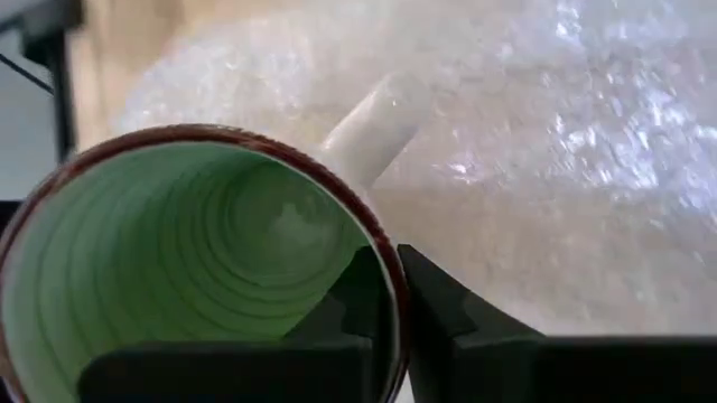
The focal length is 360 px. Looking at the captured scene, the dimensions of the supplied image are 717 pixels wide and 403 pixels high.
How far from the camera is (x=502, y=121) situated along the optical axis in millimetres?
164

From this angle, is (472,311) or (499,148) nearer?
(472,311)

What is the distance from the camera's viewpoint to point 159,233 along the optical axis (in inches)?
4.48

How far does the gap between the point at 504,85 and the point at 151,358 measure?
6.79 inches

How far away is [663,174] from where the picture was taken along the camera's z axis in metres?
0.145

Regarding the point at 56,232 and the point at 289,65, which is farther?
the point at 289,65

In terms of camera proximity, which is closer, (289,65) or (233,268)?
(233,268)

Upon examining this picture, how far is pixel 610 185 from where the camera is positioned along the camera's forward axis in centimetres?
15.0

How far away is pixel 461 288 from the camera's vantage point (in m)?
0.075

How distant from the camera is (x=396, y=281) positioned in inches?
2.96

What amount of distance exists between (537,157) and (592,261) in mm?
48

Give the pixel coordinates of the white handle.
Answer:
(375, 118)

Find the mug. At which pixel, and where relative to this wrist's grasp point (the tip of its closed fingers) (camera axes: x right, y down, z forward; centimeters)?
[192,269], offset (-6.6, 0.4, 1.3)

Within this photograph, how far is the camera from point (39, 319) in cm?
8.8

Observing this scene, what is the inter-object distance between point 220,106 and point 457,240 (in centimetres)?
14.7

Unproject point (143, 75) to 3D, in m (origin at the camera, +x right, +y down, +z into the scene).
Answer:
(-0.131, -0.078, 0.221)

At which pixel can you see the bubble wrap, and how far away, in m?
[583, 168], 0.153 m

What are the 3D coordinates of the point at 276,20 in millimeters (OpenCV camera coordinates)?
(-45, -102, 202)

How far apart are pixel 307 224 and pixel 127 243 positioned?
5.6cm

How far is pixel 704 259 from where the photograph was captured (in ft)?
0.450
